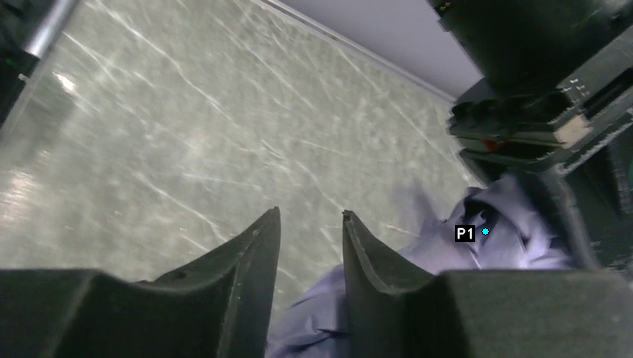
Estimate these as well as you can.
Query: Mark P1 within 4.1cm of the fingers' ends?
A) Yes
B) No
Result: B
